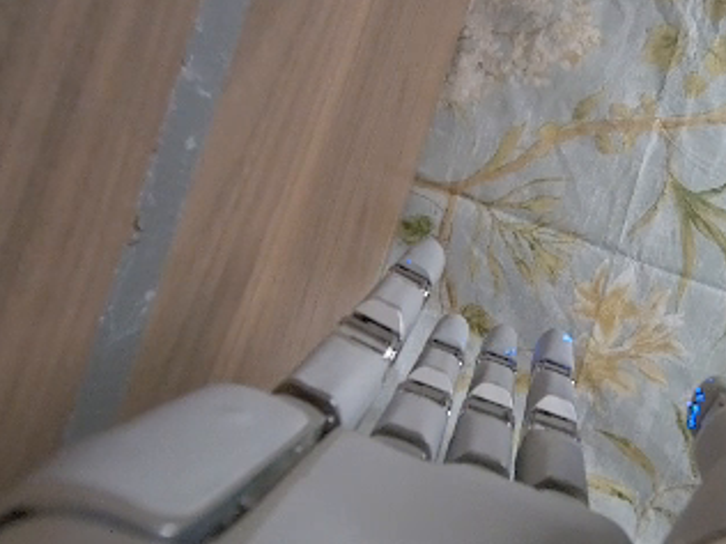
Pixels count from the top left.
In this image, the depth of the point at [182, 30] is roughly 6.8 inches.
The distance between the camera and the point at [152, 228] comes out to 7.2 inches.
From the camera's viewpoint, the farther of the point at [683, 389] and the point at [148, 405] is the point at [683, 389].
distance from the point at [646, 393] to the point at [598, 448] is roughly 2.3 inches
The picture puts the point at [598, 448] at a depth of 14.6 inches.
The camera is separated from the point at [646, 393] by 14.1 inches.
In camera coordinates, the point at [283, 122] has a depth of 9.2 inches.
